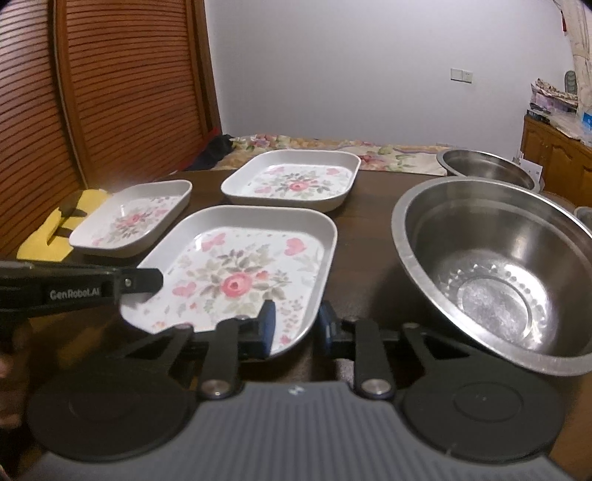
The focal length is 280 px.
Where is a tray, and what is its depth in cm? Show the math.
Position in the image: (311, 179)
Endpoints: (228, 177), (353, 182)
Span in the image = √((353 − 228)² + (182 − 177)²) = 125 px
Physical span ≈ 14.5 cm
Depth = focal length × physical span / span in the image = 280 × 14.5 / 125 = 32.5 cm
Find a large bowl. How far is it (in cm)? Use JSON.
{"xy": [502, 261], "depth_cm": 17.8}
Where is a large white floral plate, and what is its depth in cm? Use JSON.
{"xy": [130, 221], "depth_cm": 29.5}
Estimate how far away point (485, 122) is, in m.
1.562
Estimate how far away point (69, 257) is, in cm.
25.4
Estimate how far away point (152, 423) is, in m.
0.041
